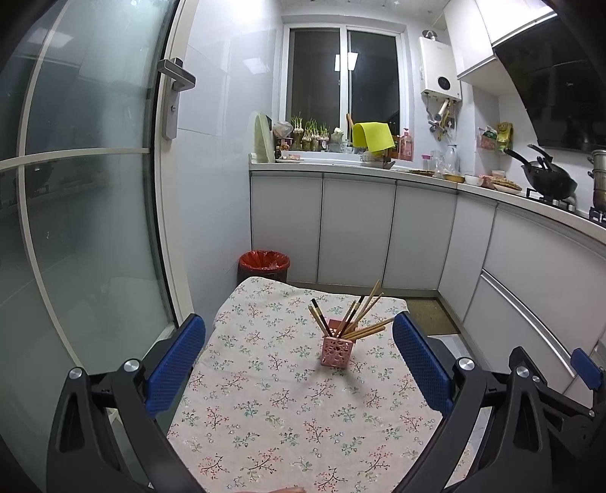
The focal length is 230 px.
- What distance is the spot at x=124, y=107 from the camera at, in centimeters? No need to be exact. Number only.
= 24
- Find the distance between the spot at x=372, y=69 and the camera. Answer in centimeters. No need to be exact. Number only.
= 145
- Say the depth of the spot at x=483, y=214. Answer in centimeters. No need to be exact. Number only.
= 84
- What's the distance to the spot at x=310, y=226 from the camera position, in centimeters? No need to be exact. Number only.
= 127
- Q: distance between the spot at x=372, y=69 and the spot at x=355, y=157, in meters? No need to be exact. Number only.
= 0.86
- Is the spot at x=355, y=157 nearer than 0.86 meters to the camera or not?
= no
